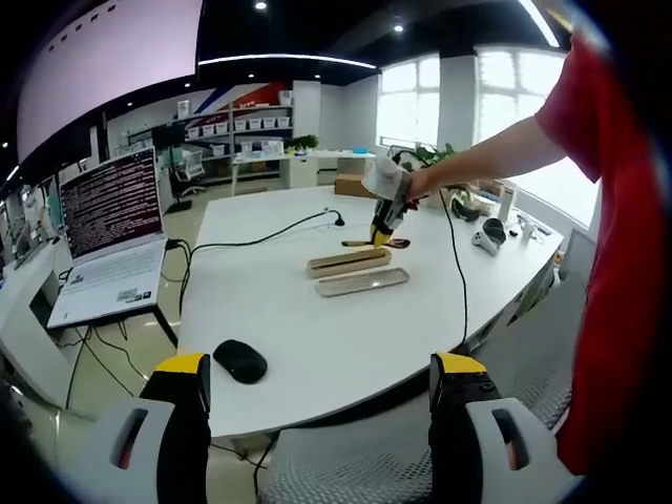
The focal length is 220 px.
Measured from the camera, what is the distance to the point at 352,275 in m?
0.567

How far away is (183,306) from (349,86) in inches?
228.84

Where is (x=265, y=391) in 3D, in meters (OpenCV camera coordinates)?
(-0.106, 0.219, 0.296)

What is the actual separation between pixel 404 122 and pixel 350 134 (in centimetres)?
183.3

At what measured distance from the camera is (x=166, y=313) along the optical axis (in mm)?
1267

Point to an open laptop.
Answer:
(106,243)

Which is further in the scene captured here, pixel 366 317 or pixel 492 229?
pixel 492 229

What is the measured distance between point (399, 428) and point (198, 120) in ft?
17.164

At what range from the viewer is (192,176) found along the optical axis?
3146 millimetres

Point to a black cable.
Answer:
(263, 238)

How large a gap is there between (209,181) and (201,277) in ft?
13.739

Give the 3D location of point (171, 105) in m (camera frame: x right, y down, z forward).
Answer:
(-3.364, -3.144, 2.942)

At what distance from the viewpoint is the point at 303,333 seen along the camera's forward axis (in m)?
0.407

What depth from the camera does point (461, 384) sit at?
72 millimetres

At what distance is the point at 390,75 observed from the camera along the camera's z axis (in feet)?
10.328

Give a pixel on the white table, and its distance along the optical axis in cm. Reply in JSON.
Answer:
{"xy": [282, 316], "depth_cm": 44.1}

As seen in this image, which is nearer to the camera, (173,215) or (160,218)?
(160,218)

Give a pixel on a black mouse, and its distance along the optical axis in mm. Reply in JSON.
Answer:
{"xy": [242, 361], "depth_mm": 309}

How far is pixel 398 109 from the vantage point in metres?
3.287

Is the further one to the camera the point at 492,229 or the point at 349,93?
the point at 349,93

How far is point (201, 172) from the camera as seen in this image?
3.340m
